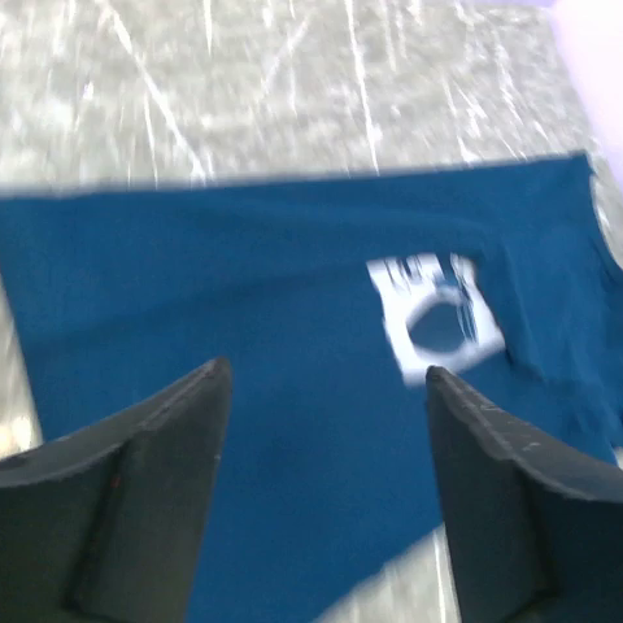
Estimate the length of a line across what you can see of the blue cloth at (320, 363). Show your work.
Physical size: about 32.7 cm
Edges: (308, 181), (337, 598)
Size in pixels = sqrt((337 - 308)^2 + (598 - 181)^2) = 418 px
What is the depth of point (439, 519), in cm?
41.8
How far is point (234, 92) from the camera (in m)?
0.42
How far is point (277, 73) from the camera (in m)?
0.45
